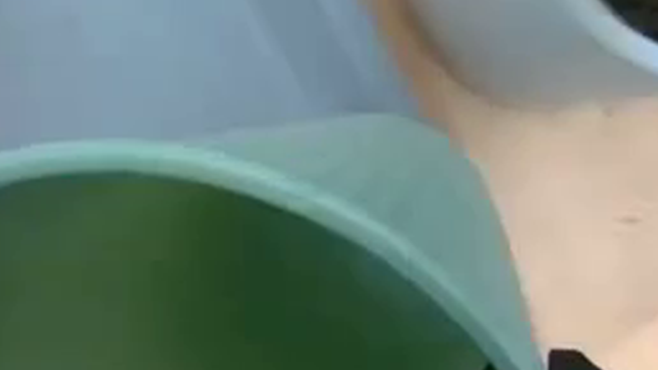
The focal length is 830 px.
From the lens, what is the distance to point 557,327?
0.243 metres

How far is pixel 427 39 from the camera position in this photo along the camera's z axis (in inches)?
9.06

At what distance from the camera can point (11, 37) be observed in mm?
205

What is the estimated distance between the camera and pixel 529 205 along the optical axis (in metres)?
0.242

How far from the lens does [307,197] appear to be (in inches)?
2.93

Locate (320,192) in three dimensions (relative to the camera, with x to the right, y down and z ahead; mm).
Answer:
(0, 1, 75)

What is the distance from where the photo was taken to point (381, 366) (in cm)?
16.2

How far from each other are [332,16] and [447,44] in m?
0.038

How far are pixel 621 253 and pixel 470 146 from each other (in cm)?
6.1

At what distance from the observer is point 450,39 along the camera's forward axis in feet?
0.723

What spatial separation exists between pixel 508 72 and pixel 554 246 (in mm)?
60

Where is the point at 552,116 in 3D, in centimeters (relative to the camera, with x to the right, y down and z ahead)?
(6.7, -2.0, 24.2)

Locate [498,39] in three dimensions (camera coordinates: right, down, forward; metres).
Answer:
(0.042, -0.035, 0.203)

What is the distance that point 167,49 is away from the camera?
8.40 inches

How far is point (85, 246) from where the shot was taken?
12.0 cm

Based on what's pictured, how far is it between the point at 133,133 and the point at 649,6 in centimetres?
12.3
